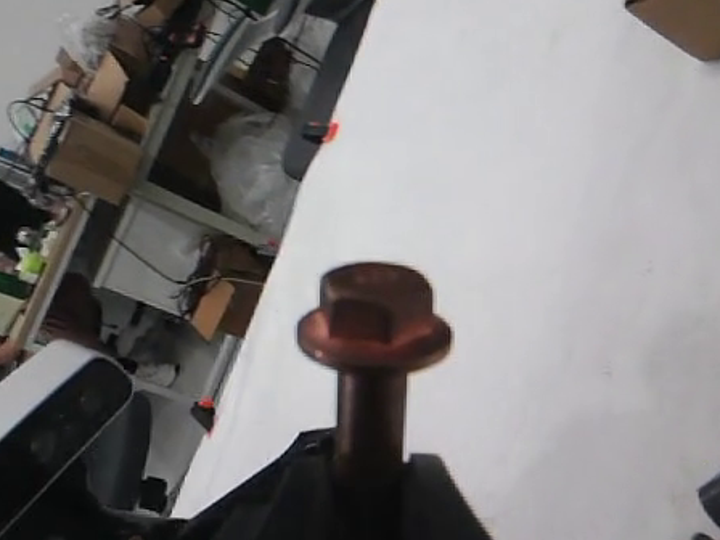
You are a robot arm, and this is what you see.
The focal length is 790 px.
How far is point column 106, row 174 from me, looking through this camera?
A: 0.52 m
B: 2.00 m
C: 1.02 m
B
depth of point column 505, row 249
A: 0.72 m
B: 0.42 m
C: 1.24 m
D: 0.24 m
B
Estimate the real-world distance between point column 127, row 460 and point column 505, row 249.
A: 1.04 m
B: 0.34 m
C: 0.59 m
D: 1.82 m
D
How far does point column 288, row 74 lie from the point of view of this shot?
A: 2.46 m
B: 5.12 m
A
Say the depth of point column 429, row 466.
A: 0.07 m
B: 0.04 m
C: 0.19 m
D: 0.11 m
D
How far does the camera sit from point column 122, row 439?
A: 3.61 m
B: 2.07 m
B
